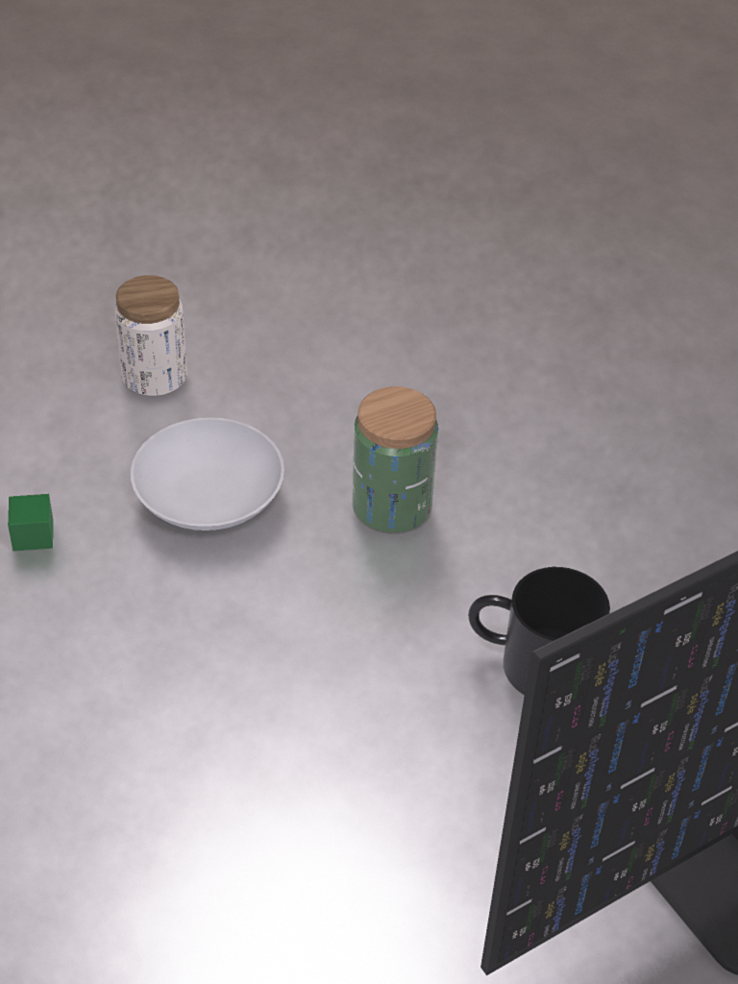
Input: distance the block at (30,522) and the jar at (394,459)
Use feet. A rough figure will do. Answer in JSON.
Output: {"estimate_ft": 1}
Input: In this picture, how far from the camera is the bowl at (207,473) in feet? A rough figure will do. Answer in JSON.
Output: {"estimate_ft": 5}
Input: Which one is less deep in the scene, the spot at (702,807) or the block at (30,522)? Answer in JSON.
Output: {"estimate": "spot at (702,807)"}
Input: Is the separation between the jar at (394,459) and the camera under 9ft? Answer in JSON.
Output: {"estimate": true}
